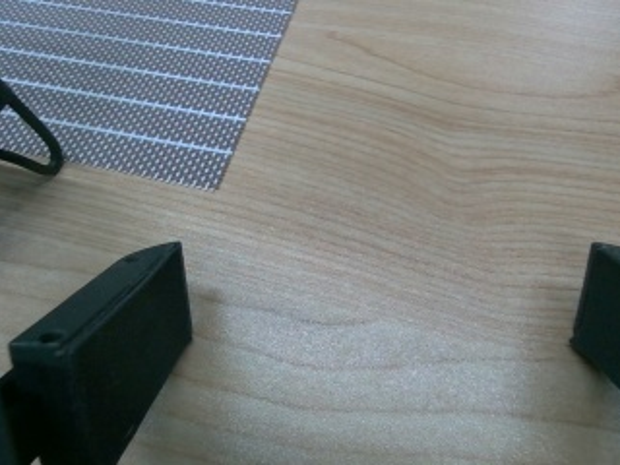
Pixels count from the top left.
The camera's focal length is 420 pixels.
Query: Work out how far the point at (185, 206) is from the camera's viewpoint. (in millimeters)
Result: 117 millimeters
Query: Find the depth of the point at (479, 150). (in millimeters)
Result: 119 millimeters
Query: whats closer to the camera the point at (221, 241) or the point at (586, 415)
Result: the point at (586, 415)
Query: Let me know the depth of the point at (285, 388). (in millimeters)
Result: 94 millimeters
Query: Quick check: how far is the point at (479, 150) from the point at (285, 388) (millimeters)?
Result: 84 millimeters
